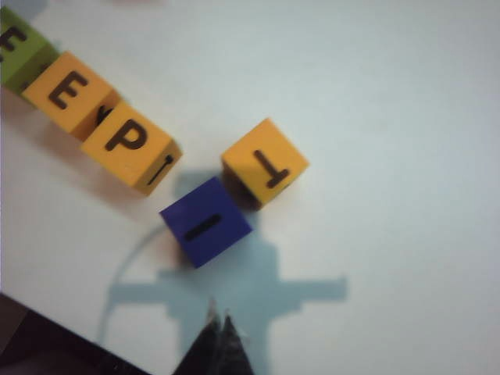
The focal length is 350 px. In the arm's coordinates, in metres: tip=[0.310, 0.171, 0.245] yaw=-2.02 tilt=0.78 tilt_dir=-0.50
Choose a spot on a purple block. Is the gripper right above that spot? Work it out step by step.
Purple block: at (208, 221)
Going straight down, the gripper lands at: (233, 284)
Error right in the image ≈ -0.020 m
Error up in the image ≈ 0.048 m
Image right, in the arm's axes = (cos(yaw), sin(yaw)) = (cos(-2.02), sin(-2.02)) = (-0.434, -0.901)
Image up, in the arm's axes = (-sin(yaw), cos(yaw)) = (0.901, -0.434)
Move = error right · image right + error up · image up = -0.020 · (-0.434, -0.901) + 0.048 · (0.901, -0.434) = (0.052, -0.003) m
Target = tip + move = (0.310, 0.171) + (0.052, -0.003) = (0.362, 0.168) m
Distance to move = √(0.052² + (-0.003)²) = 0.052 m
Lined up (within 0.02 m)? 0.052 ≥ 0.02, so no
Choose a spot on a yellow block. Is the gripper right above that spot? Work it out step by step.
Yellow block: at (266, 163)
Going straight down, the gripper lands at: (233, 284)
Error right in the image ≈ 0.023 m
Error up in the image ≈ 0.094 m
Image right, in the arm's axes = (cos(yaw), sin(yaw)) = (cos(-2.02), sin(-2.02)) = (-0.434, -0.901)
Image up, in the arm's axes = (-sin(yaw), cos(yaw)) = (0.901, -0.434)
Move = error right · image right + error up · image up = 0.023 · (-0.434, -0.901) + 0.094 · (0.901, -0.434) = (0.075, -0.062) m
Target = tip + move = (0.310, 0.171) + (0.075, -0.062) = (0.385, 0.109) m
Distance to move = √(0.075² + (-0.062)²) = 0.097 m
Lined up (within 0.02 m)? 0.097 ≥ 0.02, so no
